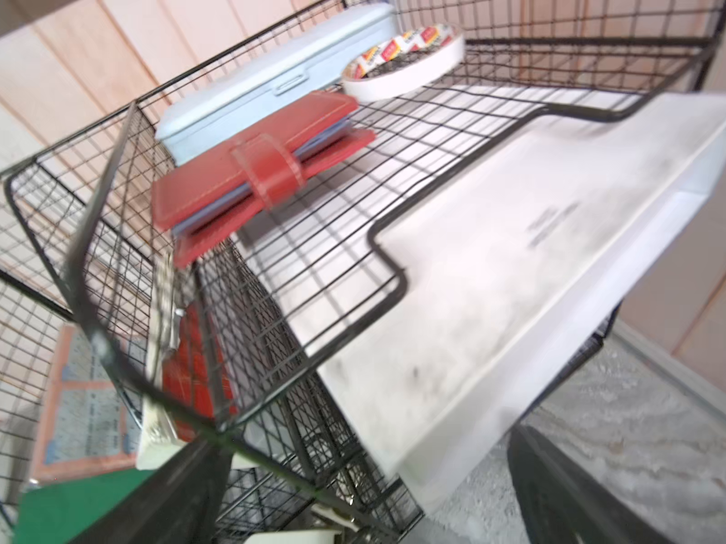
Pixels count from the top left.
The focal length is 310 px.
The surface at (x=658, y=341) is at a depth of 0.232 m.
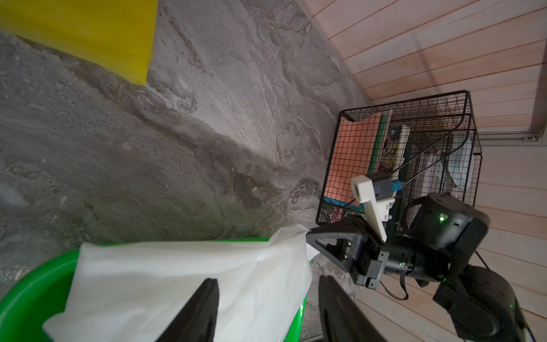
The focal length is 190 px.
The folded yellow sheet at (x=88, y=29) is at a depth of 0.203 m.
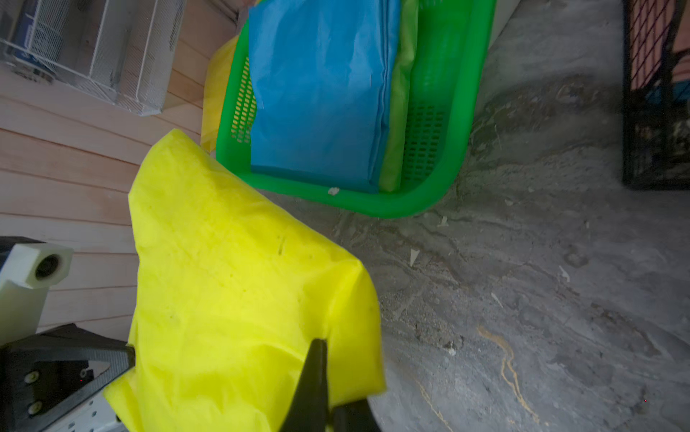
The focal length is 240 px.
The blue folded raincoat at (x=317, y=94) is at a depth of 0.288 m.
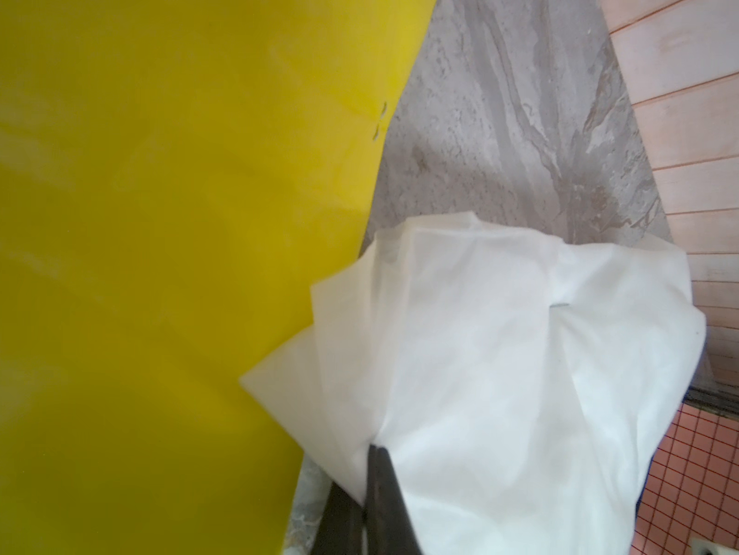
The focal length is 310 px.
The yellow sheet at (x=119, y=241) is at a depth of 0.071 m.
